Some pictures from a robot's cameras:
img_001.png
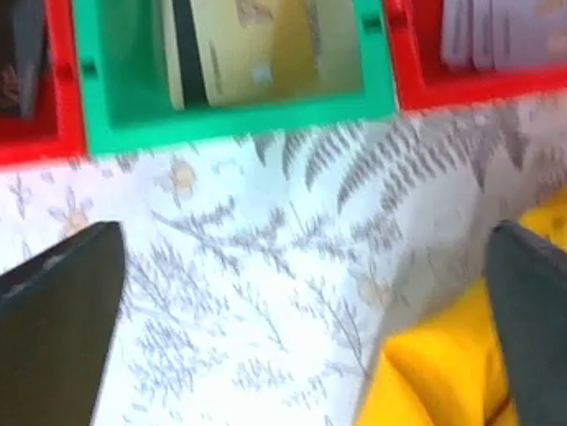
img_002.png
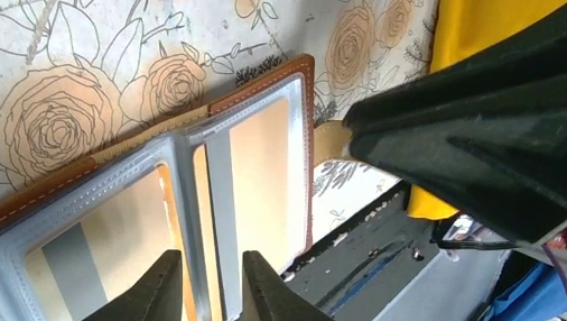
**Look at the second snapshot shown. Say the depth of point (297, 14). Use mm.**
195 mm

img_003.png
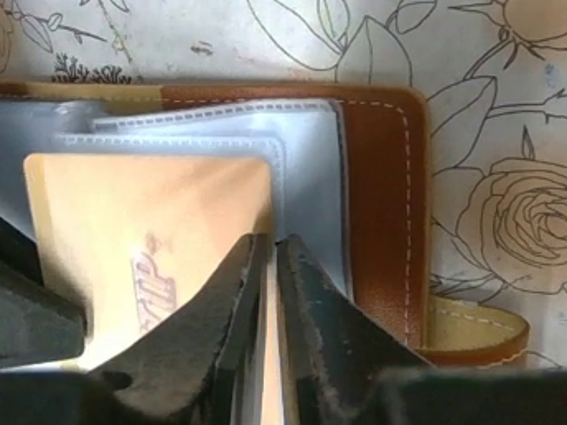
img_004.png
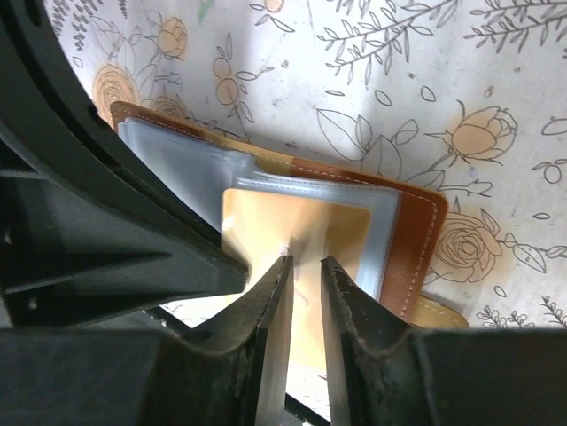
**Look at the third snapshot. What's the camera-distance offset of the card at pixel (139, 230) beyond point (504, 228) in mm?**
32 mm

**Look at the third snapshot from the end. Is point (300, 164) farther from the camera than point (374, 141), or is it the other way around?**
point (300, 164)

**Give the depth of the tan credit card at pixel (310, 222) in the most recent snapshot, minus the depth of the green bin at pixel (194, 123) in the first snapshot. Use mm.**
-125 mm

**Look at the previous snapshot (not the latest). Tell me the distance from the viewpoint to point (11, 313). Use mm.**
154 mm

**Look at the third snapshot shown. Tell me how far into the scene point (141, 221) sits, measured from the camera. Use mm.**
161 mm

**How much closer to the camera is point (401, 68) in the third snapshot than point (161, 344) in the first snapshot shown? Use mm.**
232 mm

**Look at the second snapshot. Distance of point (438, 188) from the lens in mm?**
193 mm

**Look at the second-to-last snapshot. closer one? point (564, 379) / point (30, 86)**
point (564, 379)

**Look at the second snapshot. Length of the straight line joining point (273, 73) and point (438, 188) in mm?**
77 mm

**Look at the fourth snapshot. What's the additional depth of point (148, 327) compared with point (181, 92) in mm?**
72 mm

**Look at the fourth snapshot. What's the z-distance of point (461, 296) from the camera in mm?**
135 mm

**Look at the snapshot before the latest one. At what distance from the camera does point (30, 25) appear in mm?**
172 mm

